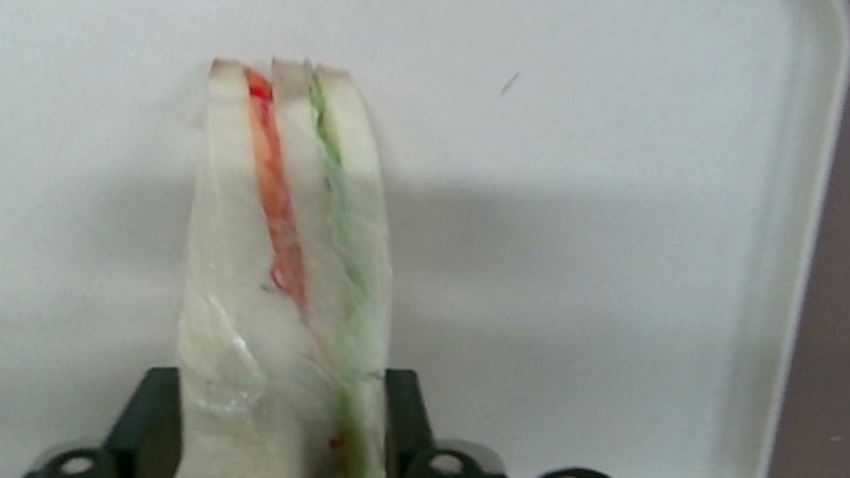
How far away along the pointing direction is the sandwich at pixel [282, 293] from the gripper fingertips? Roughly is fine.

about 0.02 m

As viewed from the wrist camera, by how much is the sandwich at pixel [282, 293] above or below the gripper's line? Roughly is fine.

0.02 m up

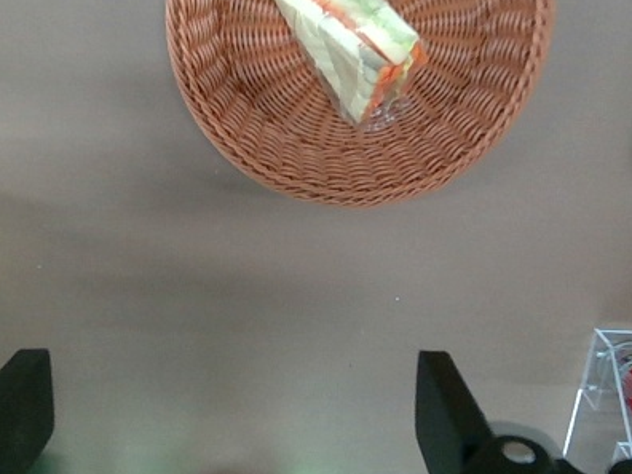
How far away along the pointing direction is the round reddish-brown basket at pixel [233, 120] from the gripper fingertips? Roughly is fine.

about 0.36 m

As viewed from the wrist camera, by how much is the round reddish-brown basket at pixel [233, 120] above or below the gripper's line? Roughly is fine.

0.03 m up

